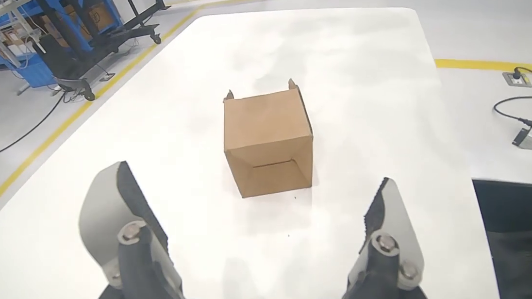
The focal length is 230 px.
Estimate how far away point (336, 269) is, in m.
0.204
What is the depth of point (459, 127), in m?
1.029
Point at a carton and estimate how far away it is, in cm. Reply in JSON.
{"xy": [267, 142], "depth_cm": 20.4}
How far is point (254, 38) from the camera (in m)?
0.542
